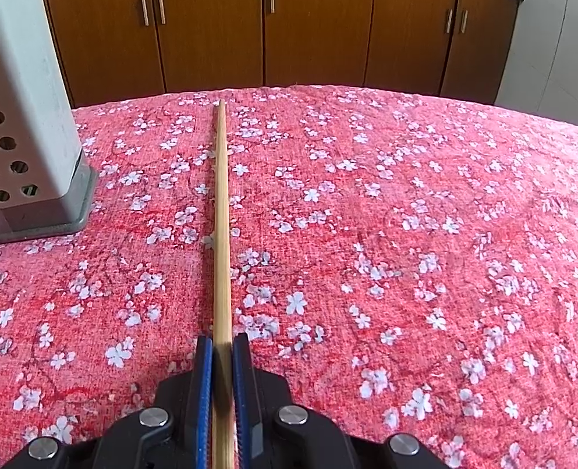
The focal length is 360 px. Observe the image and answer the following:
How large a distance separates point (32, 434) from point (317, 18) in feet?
4.518

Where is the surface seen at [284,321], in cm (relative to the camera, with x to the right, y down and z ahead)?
(-0.1, 3.4, 13.8)

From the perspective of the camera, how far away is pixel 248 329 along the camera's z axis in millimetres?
134

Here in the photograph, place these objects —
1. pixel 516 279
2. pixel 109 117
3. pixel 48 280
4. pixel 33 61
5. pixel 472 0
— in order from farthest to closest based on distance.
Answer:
pixel 472 0
pixel 109 117
pixel 516 279
pixel 48 280
pixel 33 61

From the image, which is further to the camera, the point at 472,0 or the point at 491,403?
the point at 472,0

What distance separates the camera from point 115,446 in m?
0.054

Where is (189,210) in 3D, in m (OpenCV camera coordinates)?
(-0.050, -0.013, 0.177)

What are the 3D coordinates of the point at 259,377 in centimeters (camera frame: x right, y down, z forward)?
(-0.7, 3.8, 8.9)

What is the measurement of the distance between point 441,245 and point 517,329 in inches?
2.31

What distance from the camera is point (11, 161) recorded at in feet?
0.407

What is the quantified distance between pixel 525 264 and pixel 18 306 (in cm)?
26.2

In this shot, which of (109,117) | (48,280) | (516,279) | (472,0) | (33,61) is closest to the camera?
(33,61)

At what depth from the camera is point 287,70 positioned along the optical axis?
4.211 ft

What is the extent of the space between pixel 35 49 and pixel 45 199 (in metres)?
0.074

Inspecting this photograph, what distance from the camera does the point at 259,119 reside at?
24.7 centimetres

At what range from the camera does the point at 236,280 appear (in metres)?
0.149

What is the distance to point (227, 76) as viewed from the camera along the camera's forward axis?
125.4cm

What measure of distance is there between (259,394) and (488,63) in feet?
5.912

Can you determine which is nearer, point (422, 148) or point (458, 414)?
point (458, 414)

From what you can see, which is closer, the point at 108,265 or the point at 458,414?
the point at 458,414

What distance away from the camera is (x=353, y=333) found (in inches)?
5.37

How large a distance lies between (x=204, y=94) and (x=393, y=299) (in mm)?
218

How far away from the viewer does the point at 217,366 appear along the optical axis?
0.368ft
